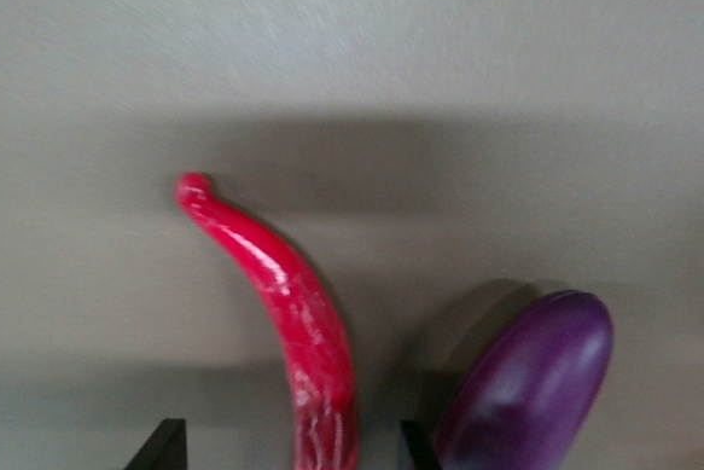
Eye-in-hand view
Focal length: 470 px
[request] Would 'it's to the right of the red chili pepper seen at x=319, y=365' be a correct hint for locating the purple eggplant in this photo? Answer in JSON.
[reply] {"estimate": "yes"}
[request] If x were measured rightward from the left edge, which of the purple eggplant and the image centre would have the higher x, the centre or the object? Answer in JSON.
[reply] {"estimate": "the object"}
